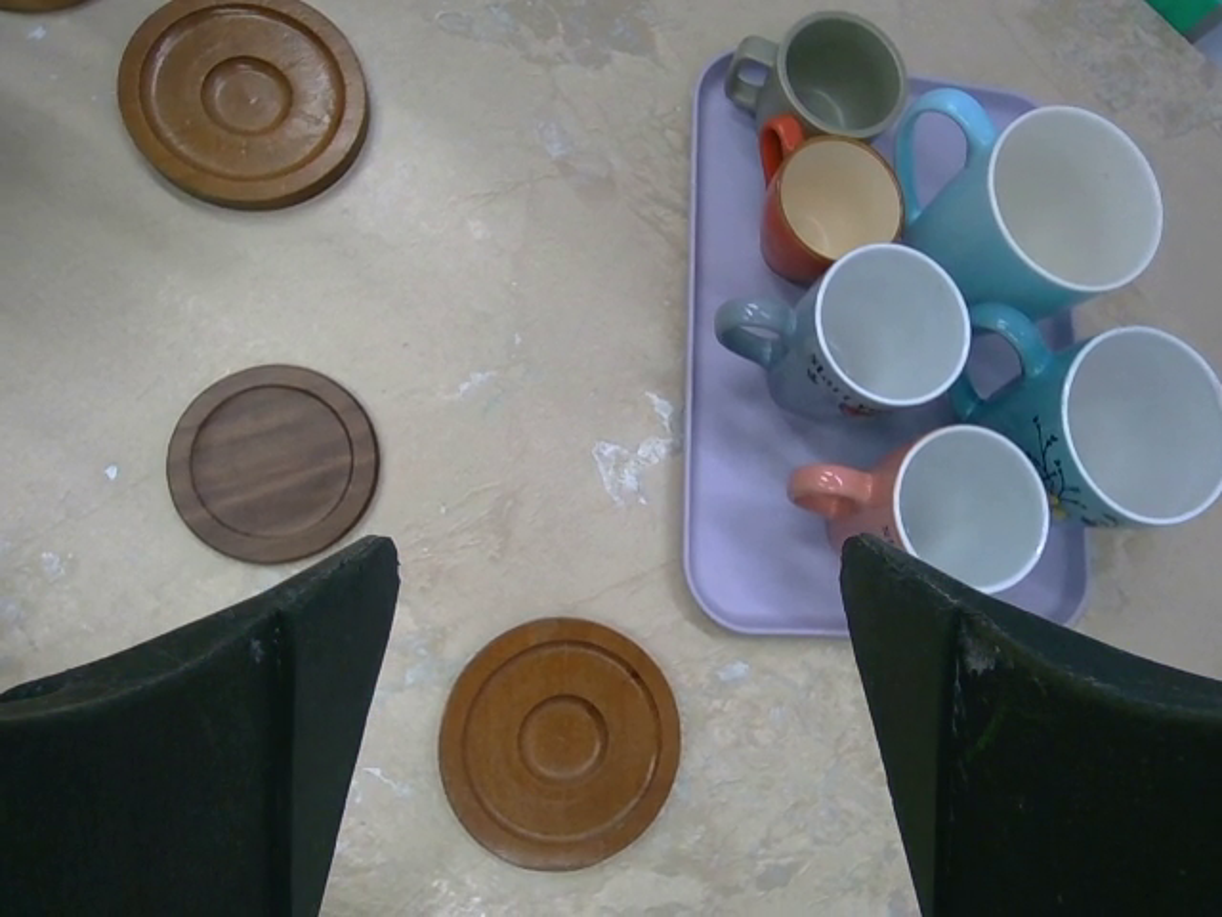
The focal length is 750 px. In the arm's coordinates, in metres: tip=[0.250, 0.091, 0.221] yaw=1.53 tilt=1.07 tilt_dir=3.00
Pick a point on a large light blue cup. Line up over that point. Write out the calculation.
Large light blue cup: at (1045, 224)
Going straight down, the gripper lands at: (543, 575)
Gap right in the picture ~ 0.230 m
Gap up in the picture ~ 0.165 m
Picture right, in the arm's axes = (cos(yaw), sin(yaw)) = (cos(1.53), sin(1.53)) = (0.041, 0.999)
Picture up, in the arm's axes = (-sin(yaw), cos(yaw)) = (-0.999, 0.041)
Move = gap right * picture right + gap up * picture up = 0.230 * (0.041, 0.999) + 0.165 * (-0.999, 0.041) = (-0.155, 0.237) m
Target = tip + move = (0.250, 0.091) + (-0.155, 0.237) = (0.095, 0.328) m
Length of the move = sqrt((-0.155)**2 + 0.237**2) = 0.283 m
Lined up already (within 0.02 m)? 0.283 >= 0.02, so no
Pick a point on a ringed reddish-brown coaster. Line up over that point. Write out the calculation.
Ringed reddish-brown coaster: at (558, 744)
Going straight down, the gripper lands at: (543, 575)
Gap right in the picture ~ 0.007 m
Gap up in the picture ~ -0.076 m
Picture right, in the arm's axes = (cos(yaw), sin(yaw)) = (cos(1.53), sin(1.53)) = (0.041, 0.999)
Picture up, in the arm's axes = (-sin(yaw), cos(yaw)) = (-0.999, 0.041)
Move = gap right * picture right + gap up * picture up = 0.007 * (0.041, 0.999) + (-0.076) * (-0.999, 0.041) = (0.076, 0.004) m
Target = tip + move = (0.250, 0.091) + (0.076, 0.004) = (0.326, 0.095) m
Length of the move = sqrt(0.076**2 + 0.004**2) = 0.076 m
Lined up already (within 0.02 m)? 0.076 >= 0.02, so no
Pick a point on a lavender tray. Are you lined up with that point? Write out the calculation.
Lavender tray: at (760, 564)
Going straight down, the gripper lands at: (543, 575)
Gap right in the picture ~ 0.106 m
Gap up in the picture ~ 0.005 m
Picture right, in the arm's axes = (cos(yaw), sin(yaw)) = (cos(1.53), sin(1.53)) = (0.041, 0.999)
Picture up, in the arm's axes = (-sin(yaw), cos(yaw)) = (-0.999, 0.041)
Move = gap right * picture right + gap up * picture up = 0.106 * (0.041, 0.999) + 0.005 * (-0.999, 0.041) = (-0.001, 0.106) m
Target = tip + move = (0.250, 0.091) + (-0.001, 0.106) = (0.249, 0.197) m
Length of the move = sqrt((-0.001)**2 + 0.106**2) = 0.106 m
Lined up (within 0.02 m)? 0.106 >= 0.02, so no
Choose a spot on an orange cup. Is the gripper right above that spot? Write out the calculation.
Orange cup: at (833, 201)
Going straight down, the gripper lands at: (543, 575)
Gap right in the picture ~ 0.127 m
Gap up in the picture ~ 0.171 m
Picture right, in the arm's axes = (cos(yaw), sin(yaw)) = (cos(1.53), sin(1.53)) = (0.041, 0.999)
Picture up, in the arm's axes = (-sin(yaw), cos(yaw)) = (-0.999, 0.041)
Move = gap right * picture right + gap up * picture up = 0.127 * (0.041, 0.999) + 0.171 * (-0.999, 0.041) = (-0.166, 0.134) m
Target = tip + move = (0.250, 0.091) + (-0.166, 0.134) = (0.084, 0.225) m
Length of the move = sqrt((-0.166)**2 + 0.134**2) = 0.213 m
Lined up (within 0.02 m)? 0.213 >= 0.02, so no
